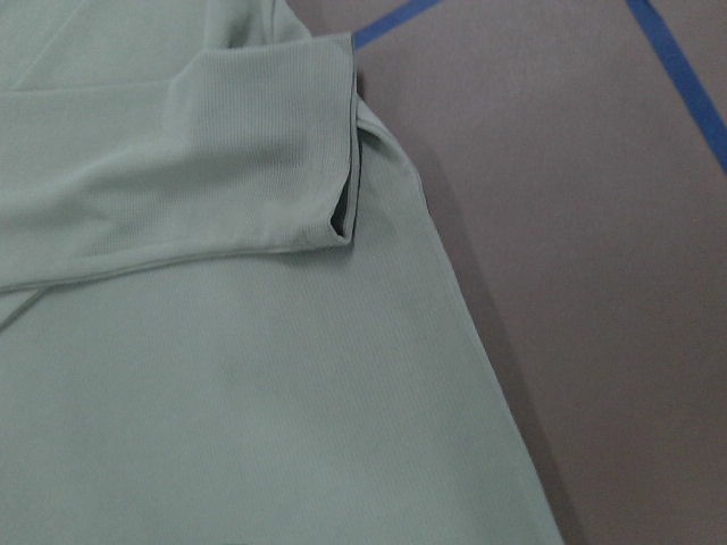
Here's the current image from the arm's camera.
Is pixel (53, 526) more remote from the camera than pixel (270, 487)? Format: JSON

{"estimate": true}

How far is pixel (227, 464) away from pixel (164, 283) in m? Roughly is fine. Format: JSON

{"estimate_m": 0.11}

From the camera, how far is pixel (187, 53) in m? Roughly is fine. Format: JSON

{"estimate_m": 0.33}

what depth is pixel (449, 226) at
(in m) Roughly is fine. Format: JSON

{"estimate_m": 0.27}

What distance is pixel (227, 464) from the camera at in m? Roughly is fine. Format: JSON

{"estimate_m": 0.29}

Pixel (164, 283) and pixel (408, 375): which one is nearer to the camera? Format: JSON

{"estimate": "pixel (408, 375)"}

